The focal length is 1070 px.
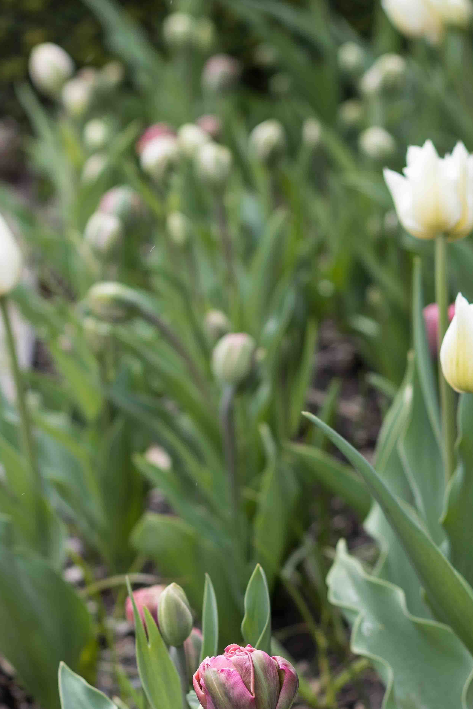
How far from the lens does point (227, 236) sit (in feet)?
6.37

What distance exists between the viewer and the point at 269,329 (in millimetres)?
1908

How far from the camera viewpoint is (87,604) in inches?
65.8

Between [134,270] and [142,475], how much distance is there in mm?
838

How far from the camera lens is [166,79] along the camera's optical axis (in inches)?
123

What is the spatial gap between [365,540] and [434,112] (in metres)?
1.06

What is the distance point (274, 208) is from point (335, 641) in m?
1.19

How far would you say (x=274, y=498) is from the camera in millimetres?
1590

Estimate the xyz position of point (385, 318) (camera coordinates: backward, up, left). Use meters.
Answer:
(-2.10, 0.07, -0.29)

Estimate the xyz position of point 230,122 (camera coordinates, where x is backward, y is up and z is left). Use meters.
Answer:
(-3.08, 0.66, 0.02)

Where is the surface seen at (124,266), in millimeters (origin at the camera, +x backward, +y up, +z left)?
(-2552, 210, 268)

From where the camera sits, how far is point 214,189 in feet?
6.50

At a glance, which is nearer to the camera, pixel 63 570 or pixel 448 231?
pixel 448 231

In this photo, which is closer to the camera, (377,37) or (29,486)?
(29,486)

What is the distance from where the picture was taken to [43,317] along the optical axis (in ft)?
7.23

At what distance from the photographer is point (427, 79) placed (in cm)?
260

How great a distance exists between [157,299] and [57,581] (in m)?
0.76

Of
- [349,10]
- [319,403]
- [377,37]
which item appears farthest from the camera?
[349,10]

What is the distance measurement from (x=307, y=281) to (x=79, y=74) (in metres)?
2.28

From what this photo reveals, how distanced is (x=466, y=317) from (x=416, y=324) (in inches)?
13.1

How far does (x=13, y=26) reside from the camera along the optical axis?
13.8ft

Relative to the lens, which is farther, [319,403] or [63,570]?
[319,403]

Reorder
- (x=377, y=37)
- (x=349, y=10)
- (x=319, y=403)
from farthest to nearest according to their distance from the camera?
(x=349, y=10) > (x=377, y=37) > (x=319, y=403)
